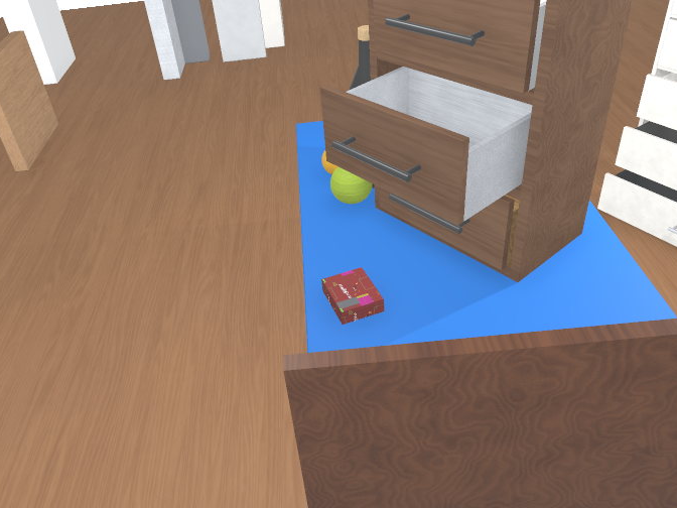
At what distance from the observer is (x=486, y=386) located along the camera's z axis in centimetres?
60.7

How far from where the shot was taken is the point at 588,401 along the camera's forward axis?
633mm

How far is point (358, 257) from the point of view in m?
1.046

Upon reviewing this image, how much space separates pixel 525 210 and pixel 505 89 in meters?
0.176

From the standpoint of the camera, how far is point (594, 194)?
2317mm

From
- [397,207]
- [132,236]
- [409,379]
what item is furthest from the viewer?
[132,236]

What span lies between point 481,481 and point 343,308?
0.309 meters

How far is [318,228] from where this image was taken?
112.1cm

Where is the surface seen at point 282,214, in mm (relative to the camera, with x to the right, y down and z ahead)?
(-217, -154, 2356)

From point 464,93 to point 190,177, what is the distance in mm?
1883

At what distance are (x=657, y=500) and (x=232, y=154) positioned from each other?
2.316 metres

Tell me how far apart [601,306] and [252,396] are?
1015 millimetres

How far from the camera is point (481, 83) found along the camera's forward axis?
84.6 cm

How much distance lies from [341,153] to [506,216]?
26.3cm

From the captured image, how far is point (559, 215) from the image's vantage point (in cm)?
96.5

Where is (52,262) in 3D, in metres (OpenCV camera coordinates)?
(-1.059, 0.032, 2.207)

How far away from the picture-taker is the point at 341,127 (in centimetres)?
91.6

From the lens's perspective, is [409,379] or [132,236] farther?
[132,236]

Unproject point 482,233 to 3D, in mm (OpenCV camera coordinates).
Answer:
(222, -32, 962)

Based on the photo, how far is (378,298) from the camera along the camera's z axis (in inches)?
36.23

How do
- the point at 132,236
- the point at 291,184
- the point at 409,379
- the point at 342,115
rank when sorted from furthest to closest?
the point at 291,184
the point at 132,236
the point at 342,115
the point at 409,379

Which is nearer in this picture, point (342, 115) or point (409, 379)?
point (409, 379)

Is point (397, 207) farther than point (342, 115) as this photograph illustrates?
Yes
